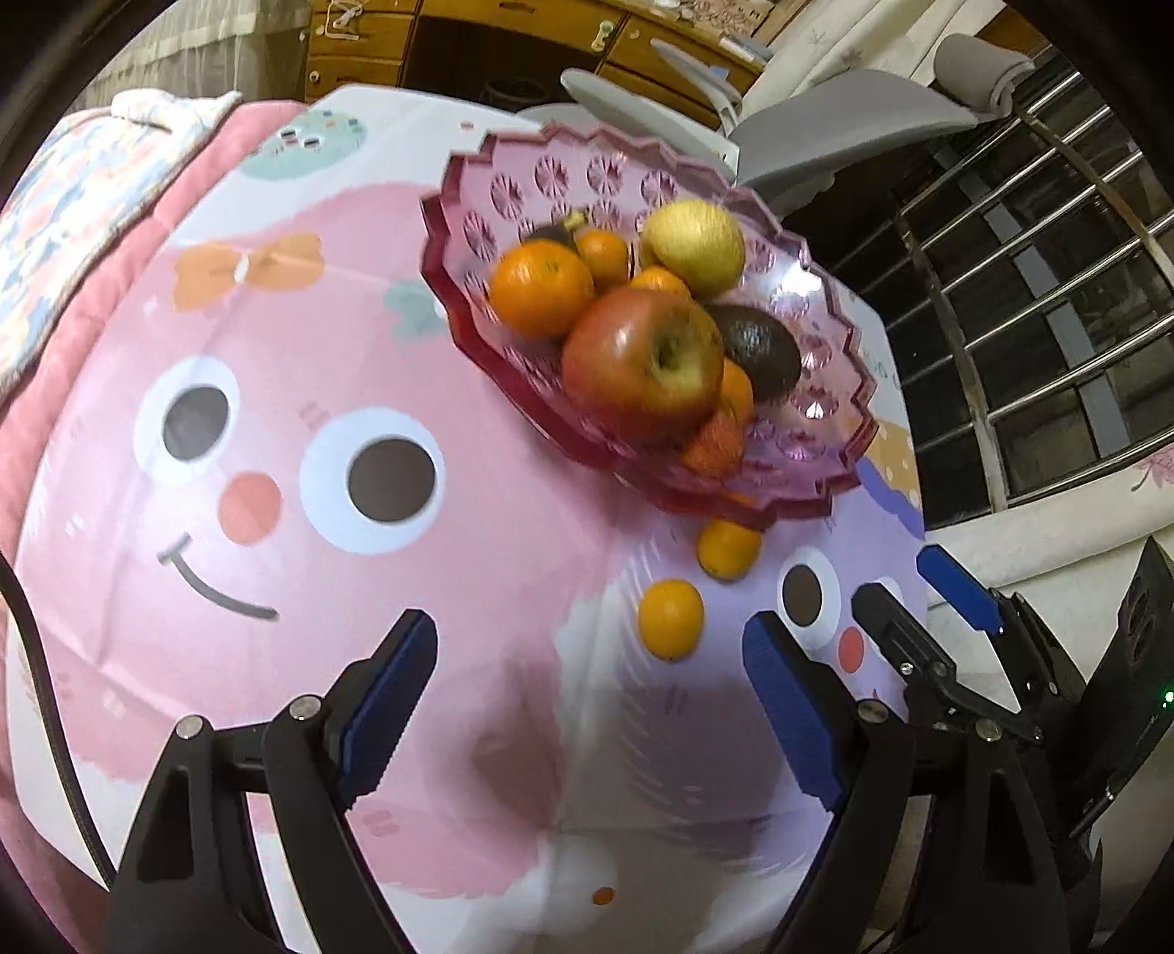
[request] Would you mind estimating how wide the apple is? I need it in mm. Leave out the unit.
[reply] 63
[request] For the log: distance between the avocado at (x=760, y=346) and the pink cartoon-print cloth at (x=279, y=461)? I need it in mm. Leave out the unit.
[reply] 247
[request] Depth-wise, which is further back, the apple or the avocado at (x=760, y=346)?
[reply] avocado
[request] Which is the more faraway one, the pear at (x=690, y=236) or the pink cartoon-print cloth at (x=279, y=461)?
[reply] pear
